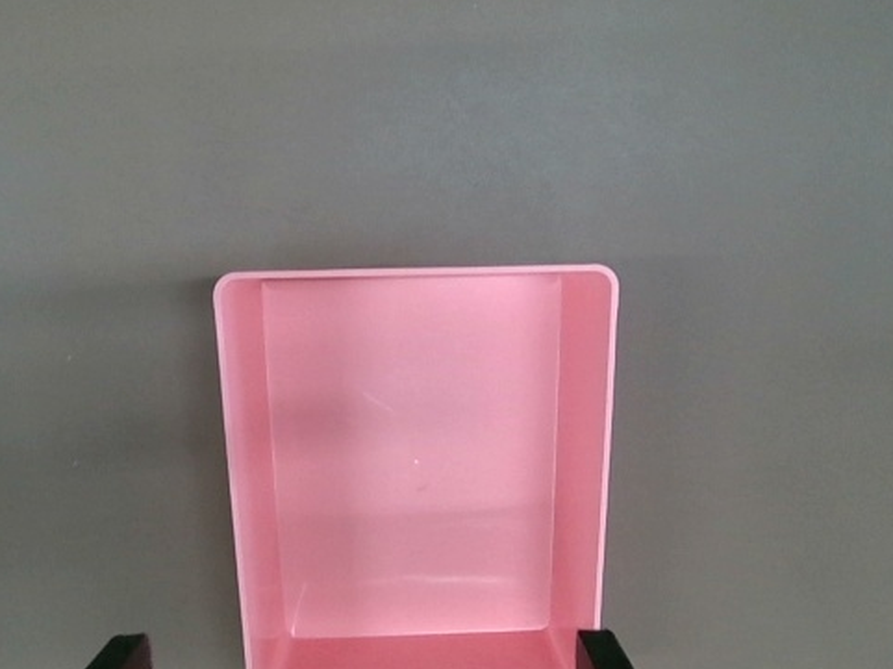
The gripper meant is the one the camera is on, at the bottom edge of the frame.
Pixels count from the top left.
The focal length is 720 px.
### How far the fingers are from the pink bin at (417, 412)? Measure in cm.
38.4 centimeters

